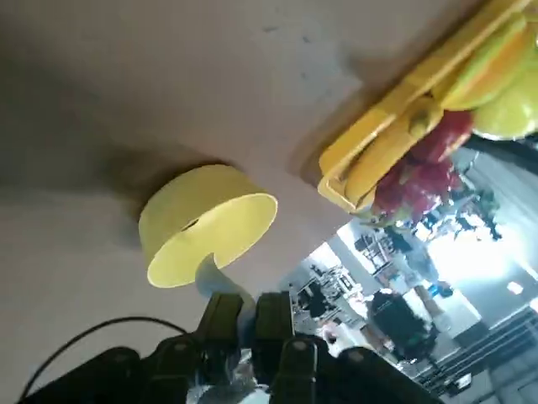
What's the minimum gripper opening that fits around the yellow bowl? Roughly is fine.
Answer:
10 centimeters.
How far does the yellow bowl lie from the point of view of this shot? Roughly is fine.
Answer:
32 centimeters.
